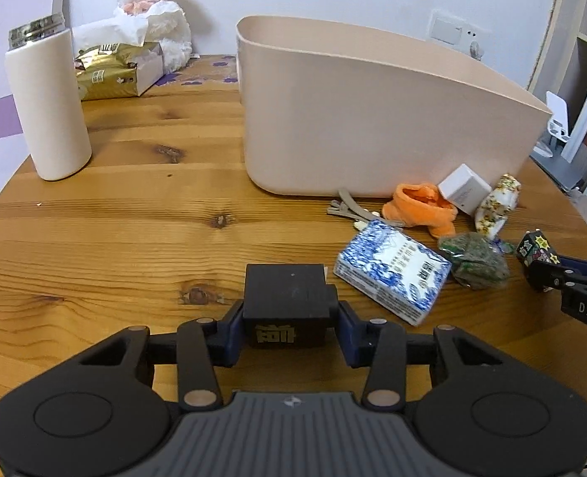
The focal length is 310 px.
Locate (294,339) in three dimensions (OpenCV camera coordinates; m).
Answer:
(0.000, 0.045, 0.136)

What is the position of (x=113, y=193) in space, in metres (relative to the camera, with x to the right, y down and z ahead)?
(-0.150, -0.037, 0.228)

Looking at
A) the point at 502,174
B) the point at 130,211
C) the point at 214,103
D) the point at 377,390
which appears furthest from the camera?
the point at 214,103

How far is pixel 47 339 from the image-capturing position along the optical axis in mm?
136

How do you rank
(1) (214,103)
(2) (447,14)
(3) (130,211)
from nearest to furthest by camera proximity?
1. (3) (130,211)
2. (1) (214,103)
3. (2) (447,14)

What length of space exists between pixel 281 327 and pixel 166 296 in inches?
3.22

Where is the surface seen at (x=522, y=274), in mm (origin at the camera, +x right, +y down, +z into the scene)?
(199, 32, 217)

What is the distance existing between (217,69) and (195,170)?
1.025 ft

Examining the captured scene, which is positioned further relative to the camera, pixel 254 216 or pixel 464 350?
pixel 254 216

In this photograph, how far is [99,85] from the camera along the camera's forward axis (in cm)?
34.5

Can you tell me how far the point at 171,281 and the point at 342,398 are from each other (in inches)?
5.77

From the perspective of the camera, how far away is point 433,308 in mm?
188

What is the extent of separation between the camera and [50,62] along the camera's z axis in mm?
161

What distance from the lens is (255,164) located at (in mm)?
221

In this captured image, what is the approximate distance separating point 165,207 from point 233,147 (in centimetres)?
10.1

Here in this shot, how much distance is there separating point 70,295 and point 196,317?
8.9 cm

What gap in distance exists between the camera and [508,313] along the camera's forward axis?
189 mm

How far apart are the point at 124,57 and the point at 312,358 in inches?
17.29

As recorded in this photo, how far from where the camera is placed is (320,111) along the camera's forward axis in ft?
0.586

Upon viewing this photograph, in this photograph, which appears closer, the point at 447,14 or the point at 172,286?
the point at 172,286

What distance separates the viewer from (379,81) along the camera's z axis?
164 millimetres

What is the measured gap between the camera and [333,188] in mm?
231

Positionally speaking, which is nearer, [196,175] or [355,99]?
[355,99]
